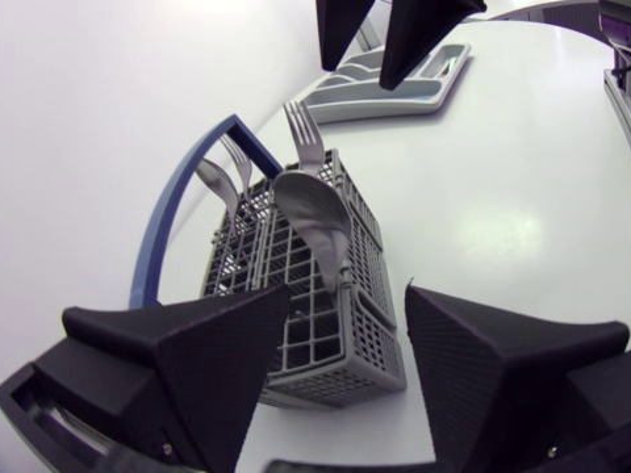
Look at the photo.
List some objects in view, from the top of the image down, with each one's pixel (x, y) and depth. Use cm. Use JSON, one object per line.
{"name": "gray cutlery tray", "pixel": [352, 91], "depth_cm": 61.5}
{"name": "metal spoon", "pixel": [210, 174], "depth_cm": 22.2}
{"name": "metal spoon", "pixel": [313, 209], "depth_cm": 16.2}
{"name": "gray cutlery basket", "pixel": [339, 350], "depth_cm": 16.3}

